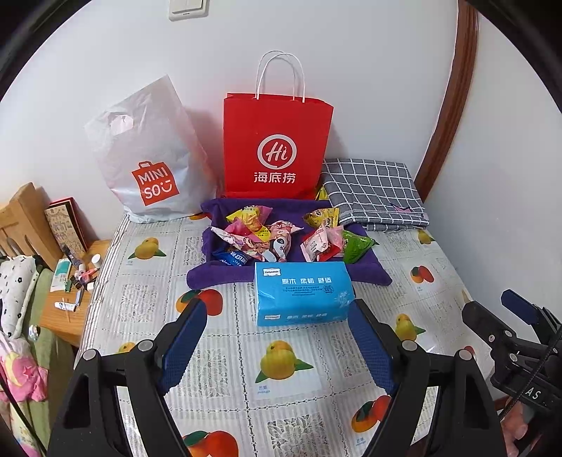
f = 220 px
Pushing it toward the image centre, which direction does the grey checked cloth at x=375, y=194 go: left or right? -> left
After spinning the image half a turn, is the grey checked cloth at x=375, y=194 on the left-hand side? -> yes
